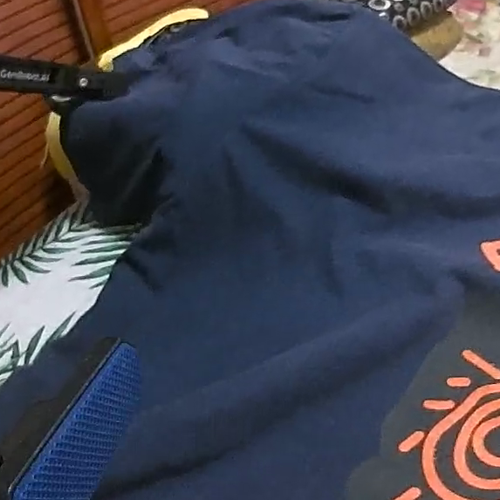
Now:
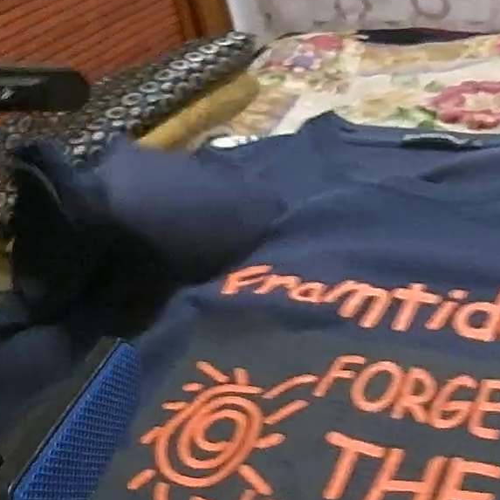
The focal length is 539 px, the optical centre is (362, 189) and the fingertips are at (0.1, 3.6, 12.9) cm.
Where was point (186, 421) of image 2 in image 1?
[460, 426]
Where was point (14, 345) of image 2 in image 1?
[167, 284]
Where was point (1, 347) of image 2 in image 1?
[151, 286]
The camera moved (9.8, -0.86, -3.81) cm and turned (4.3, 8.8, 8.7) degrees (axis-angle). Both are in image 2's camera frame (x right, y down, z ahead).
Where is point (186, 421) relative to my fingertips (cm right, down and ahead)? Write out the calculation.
Same point in image 1: (460, 426)
Lens distortion: too large to triangulate
Depth by eye ~ 21.3 cm
Right of the camera ~ -7.8 cm
Down from the camera ~ 10.3 cm
Offset = (right, down, depth) - fingertips = (-7.8, 10.3, 21.3) - (0.1, 3.6, 12.9) = (-7.9, 6.7, 8.4) cm
Between the fingers? no
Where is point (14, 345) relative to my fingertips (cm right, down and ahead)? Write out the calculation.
Same point in image 1: (167, 284)
Lens distortion: too large to triangulate
Depth by eye ~ 25.9 cm
Right of the camera ~ -20.5 cm
Down from the camera ~ 9.2 cm
Offset = (right, down, depth) - fingertips = (-20.5, 9.2, 25.9) - (0.1, 3.6, 12.9) = (-20.6, 5.6, 13.0) cm
Between the fingers? no
